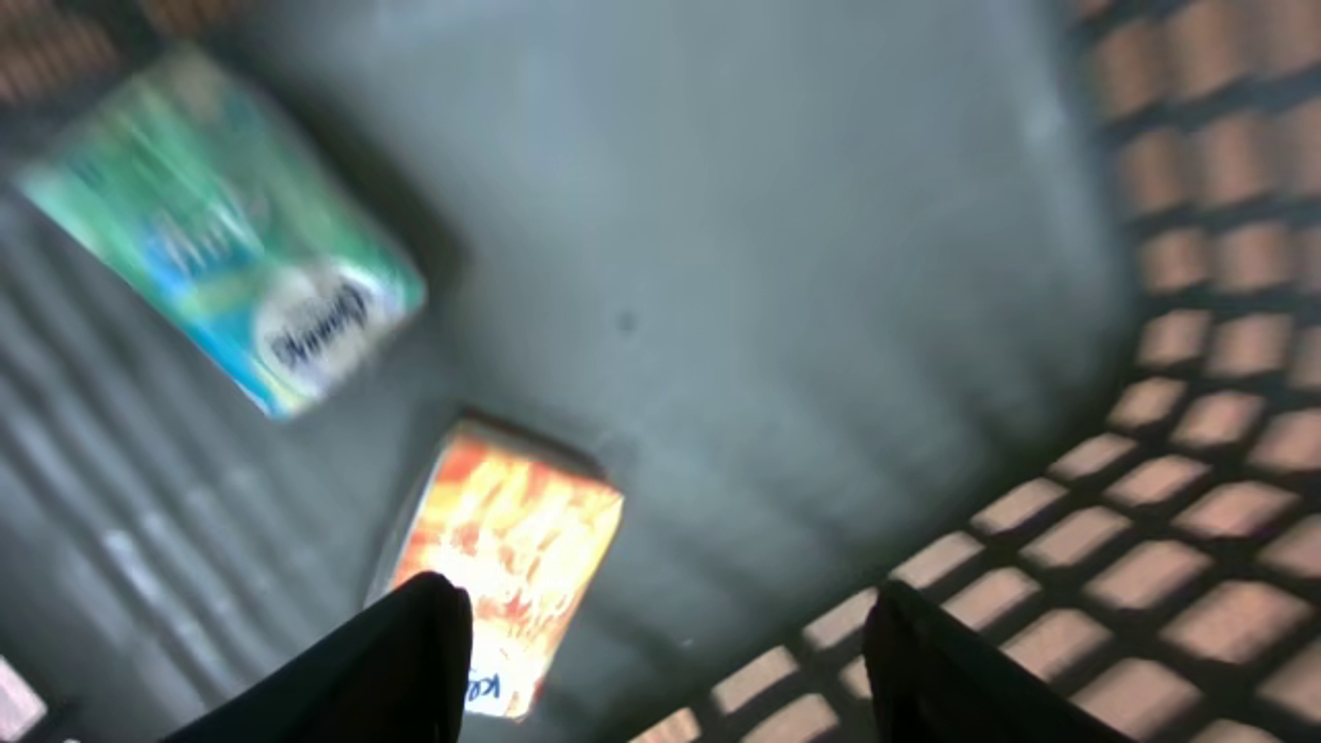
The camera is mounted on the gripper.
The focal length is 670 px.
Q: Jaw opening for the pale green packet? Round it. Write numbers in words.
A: five centimetres
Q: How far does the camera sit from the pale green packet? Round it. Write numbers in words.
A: fifteen centimetres
